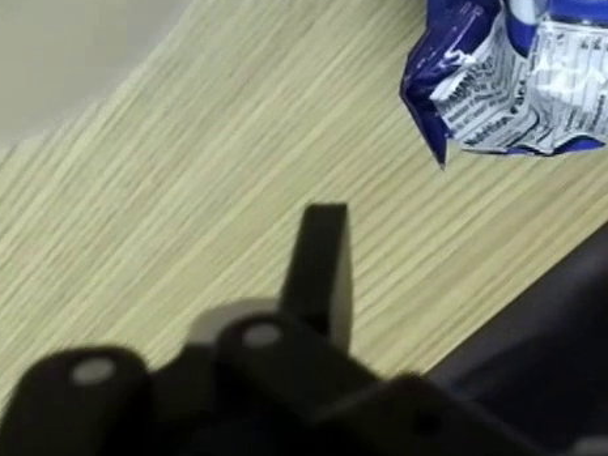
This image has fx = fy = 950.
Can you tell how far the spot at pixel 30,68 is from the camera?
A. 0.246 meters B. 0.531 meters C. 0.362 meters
A. 0.246 meters
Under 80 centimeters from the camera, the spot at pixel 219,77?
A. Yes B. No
A. Yes
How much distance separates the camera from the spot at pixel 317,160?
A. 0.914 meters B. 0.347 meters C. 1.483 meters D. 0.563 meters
B. 0.347 meters
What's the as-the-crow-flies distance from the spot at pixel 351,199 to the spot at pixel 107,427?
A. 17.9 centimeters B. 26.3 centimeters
B. 26.3 centimeters
